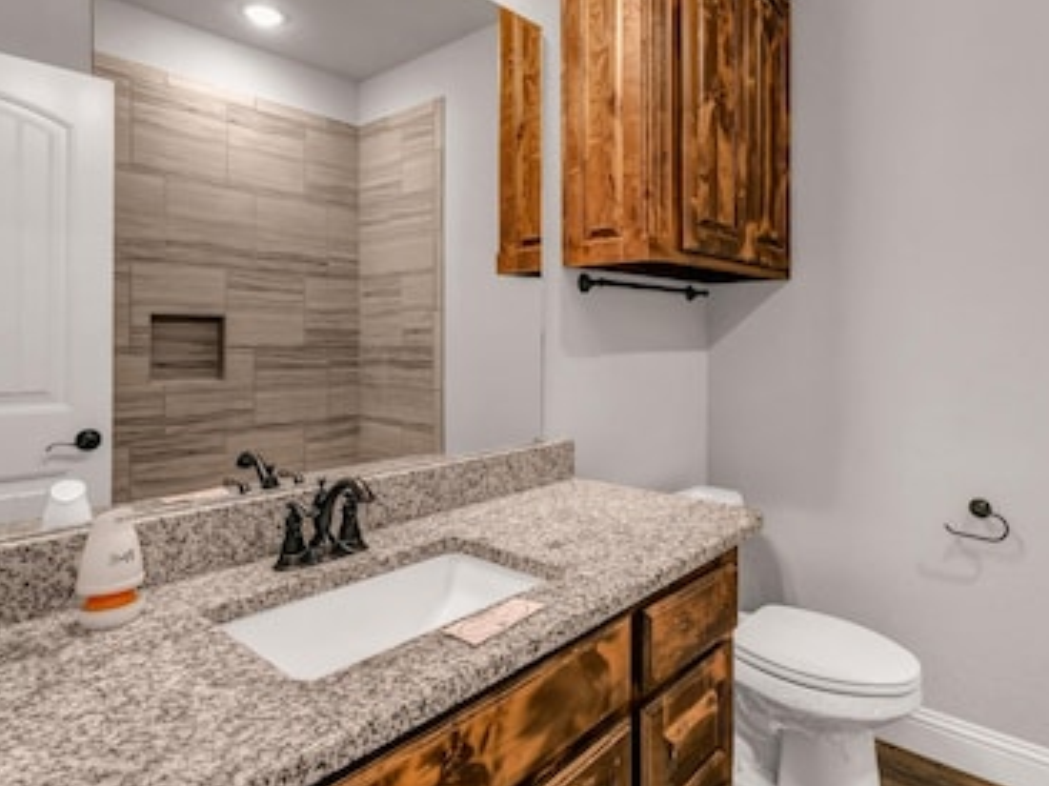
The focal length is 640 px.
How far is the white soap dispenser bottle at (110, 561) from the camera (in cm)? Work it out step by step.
Edges: (110, 510), (110, 627)
Actual size ≈ 15.4 cm
Apparent size = 627 − 510 = 117 px
Distance = focal length × actual size / apparent size = 640 × 15.4 / 117 = 84.2 cm
